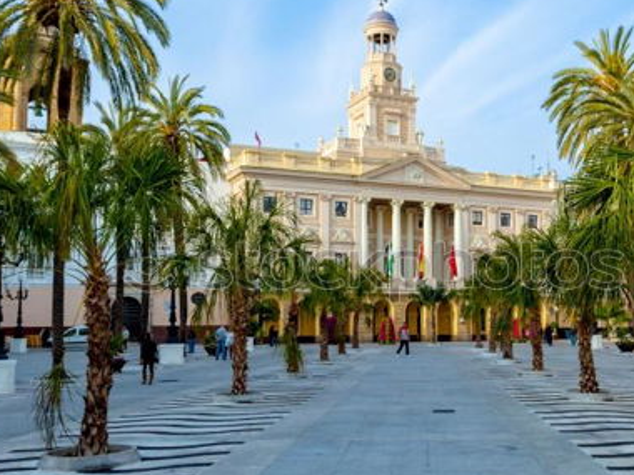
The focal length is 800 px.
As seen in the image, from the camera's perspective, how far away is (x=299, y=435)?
12040mm

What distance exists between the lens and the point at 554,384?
2239cm

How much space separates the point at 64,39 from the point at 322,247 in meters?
54.8

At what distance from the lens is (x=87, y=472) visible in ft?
31.1

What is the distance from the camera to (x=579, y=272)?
1722cm

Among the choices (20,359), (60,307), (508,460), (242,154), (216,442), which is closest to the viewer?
(508,460)

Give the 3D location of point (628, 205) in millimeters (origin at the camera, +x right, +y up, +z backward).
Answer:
(3996, 408, -10049)

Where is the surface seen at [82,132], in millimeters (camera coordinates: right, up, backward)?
(-3296, 1474, -11652)

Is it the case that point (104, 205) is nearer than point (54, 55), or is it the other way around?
point (104, 205)

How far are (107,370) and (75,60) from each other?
55.1 ft

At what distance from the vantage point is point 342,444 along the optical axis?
36.4 feet

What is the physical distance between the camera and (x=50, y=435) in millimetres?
9760

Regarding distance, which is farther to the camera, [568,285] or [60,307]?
[60,307]

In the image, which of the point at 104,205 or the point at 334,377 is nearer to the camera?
the point at 104,205

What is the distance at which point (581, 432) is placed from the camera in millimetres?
12200

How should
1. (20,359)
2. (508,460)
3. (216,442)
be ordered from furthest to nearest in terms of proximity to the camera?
(20,359) > (216,442) > (508,460)

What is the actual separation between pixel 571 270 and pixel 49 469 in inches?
504

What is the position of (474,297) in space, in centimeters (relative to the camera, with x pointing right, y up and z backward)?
(812, -310, -4062)

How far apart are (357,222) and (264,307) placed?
118ft

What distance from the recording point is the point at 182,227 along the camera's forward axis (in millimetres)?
17271

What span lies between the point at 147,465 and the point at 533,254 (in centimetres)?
1527

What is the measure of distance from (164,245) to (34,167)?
327cm

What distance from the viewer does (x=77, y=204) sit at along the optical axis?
974 centimetres
